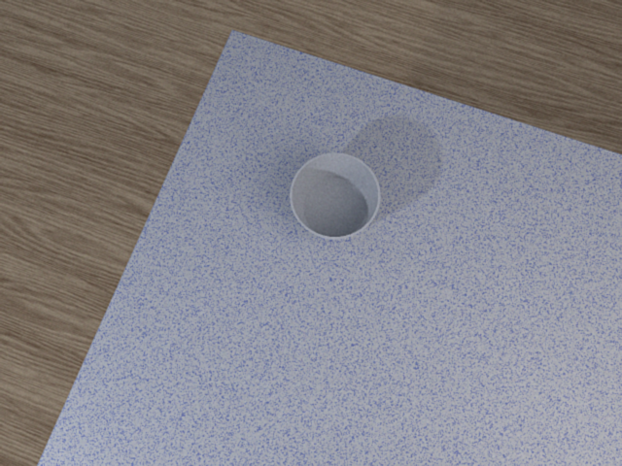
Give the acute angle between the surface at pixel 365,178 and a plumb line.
approximately 13°
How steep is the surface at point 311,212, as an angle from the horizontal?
approximately 0°
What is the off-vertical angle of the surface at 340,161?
approximately 13°
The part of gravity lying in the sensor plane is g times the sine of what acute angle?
approximately 15°
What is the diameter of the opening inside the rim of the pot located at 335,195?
approximately 11.2 cm
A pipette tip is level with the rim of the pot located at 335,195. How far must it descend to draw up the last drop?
approximately 5.5 cm
